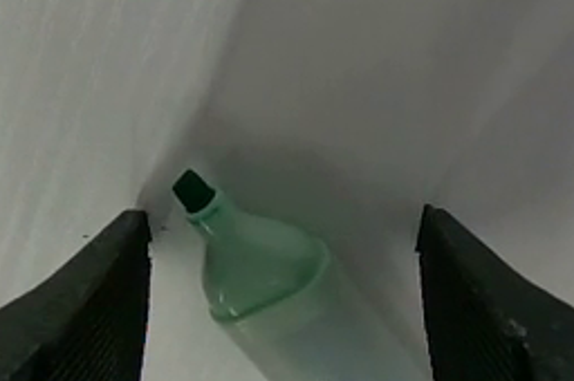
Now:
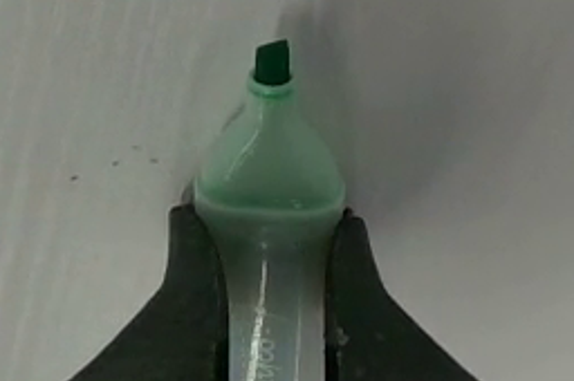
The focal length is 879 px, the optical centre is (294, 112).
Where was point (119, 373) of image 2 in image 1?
on the gripper
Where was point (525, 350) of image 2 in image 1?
out of view
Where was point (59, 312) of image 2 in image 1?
hidden
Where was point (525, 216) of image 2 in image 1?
hidden
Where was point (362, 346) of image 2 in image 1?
on the gripper
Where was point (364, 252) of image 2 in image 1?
on the gripper
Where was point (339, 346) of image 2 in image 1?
on the gripper
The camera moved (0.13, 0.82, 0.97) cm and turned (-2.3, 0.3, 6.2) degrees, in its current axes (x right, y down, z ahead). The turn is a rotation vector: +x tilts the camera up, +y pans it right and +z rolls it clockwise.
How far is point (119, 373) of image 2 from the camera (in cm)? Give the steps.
In image 1: it moves with the camera, so can't triangulate
Estimated depth ≈ 8.3 cm
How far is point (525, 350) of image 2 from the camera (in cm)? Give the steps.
In image 1: out of view, so can't triangulate
Estimated depth ≈ 17.6 cm
